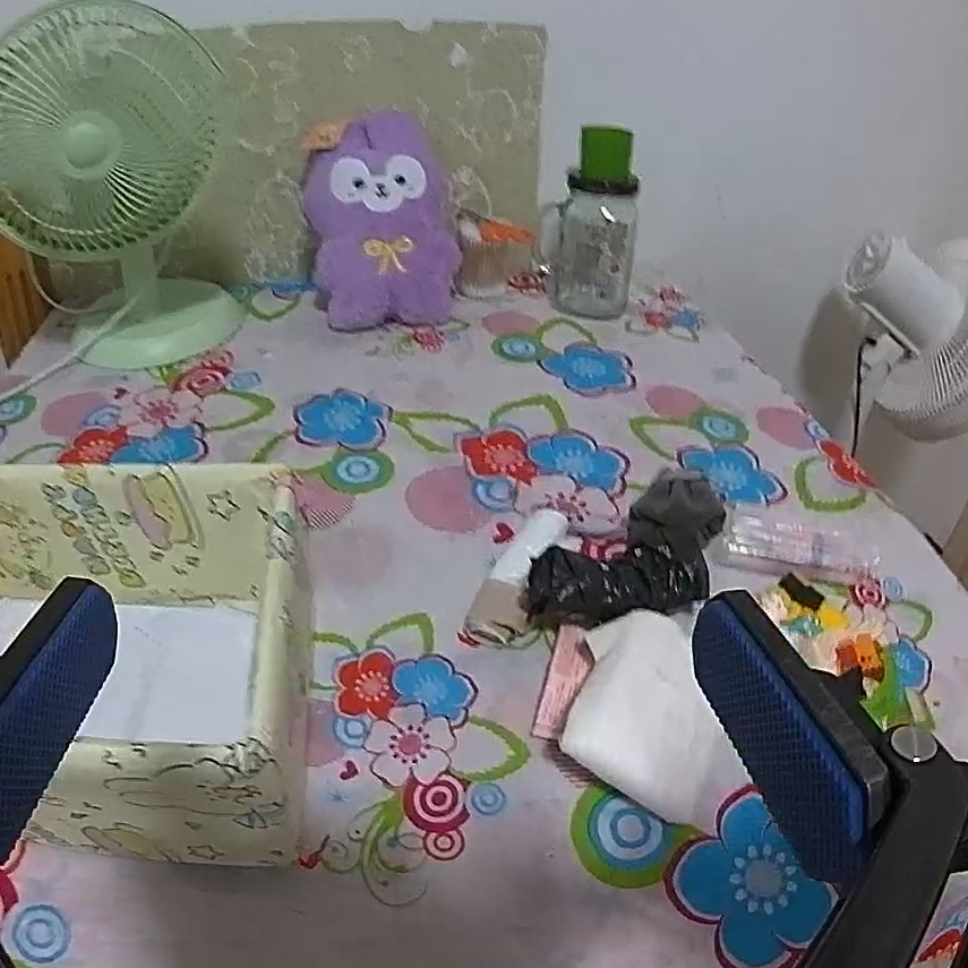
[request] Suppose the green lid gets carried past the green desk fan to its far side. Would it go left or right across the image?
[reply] Left
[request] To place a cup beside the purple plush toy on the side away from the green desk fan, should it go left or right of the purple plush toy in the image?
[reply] Right
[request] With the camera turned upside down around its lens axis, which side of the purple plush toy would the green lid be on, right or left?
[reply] Left
